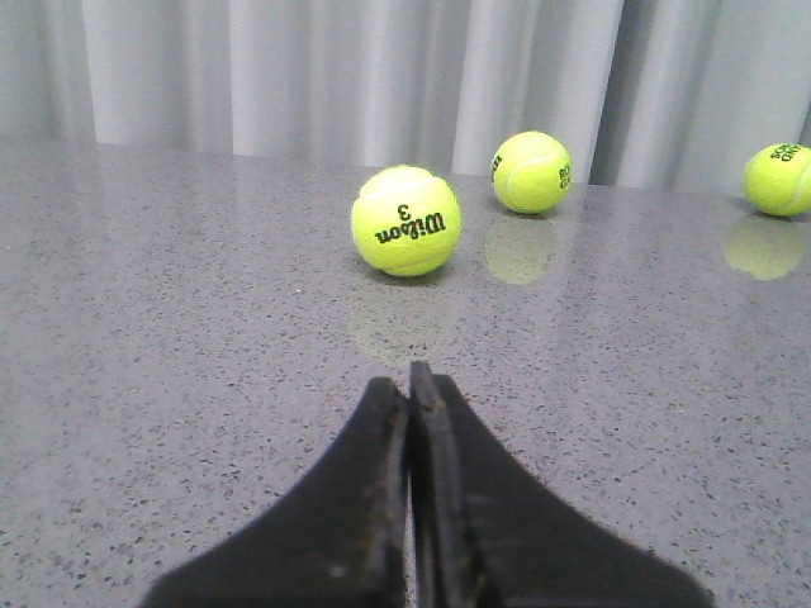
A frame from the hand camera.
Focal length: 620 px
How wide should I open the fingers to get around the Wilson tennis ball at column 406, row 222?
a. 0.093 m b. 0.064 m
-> b
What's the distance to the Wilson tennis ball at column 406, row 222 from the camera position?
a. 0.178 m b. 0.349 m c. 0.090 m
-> b
